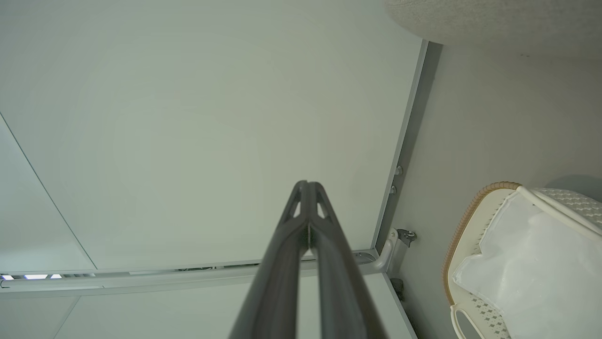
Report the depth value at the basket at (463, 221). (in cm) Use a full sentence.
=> The basket at (463, 221) sits 42.0 cm from the camera.
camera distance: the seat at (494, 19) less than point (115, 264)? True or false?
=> True.
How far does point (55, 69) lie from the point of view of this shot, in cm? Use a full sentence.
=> The z-distance from the camera to point (55, 69) is 54.9 cm.
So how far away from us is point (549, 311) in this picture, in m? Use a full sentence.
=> The estimated depth of point (549, 311) from the camera is 0.346 m.
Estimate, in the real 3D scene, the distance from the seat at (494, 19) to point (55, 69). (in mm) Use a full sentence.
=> The real-world distance between the seat at (494, 19) and point (55, 69) is approximately 872 mm.
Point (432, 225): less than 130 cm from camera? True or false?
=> True.
